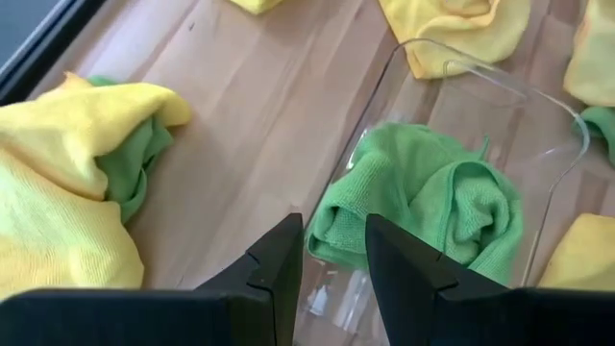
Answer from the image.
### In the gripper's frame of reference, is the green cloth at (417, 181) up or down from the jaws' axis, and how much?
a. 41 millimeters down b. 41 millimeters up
a.

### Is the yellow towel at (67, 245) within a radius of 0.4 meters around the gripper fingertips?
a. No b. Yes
b.

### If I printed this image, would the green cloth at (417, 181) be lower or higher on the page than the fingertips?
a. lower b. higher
b.

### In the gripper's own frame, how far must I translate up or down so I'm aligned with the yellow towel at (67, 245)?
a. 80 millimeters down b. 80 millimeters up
a.

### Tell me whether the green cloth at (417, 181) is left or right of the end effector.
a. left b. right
b.

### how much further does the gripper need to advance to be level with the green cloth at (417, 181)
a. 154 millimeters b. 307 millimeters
a.

